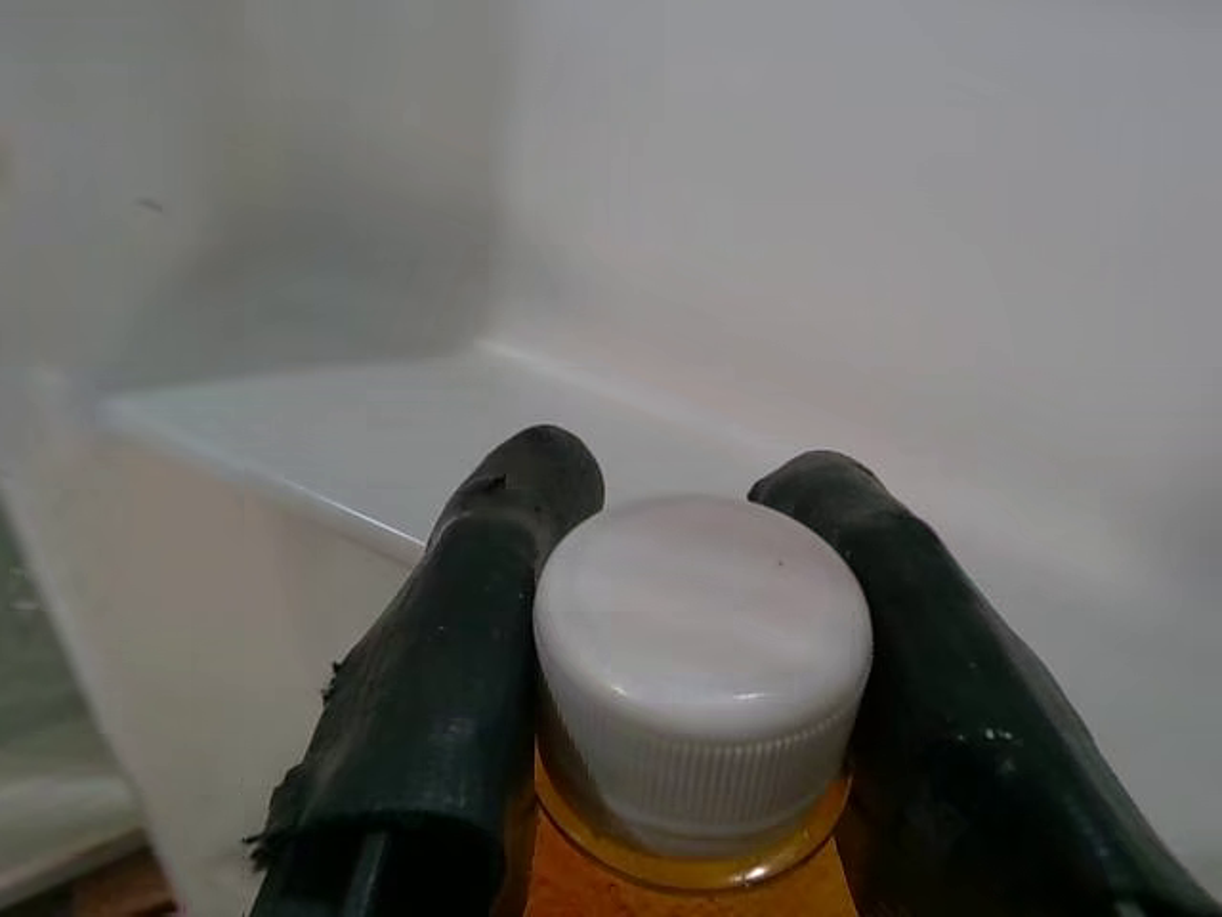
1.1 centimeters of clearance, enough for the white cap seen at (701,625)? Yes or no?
no

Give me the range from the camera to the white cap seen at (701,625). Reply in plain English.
From the lens, the white cap seen at (701,625) is about 61 millimeters away.

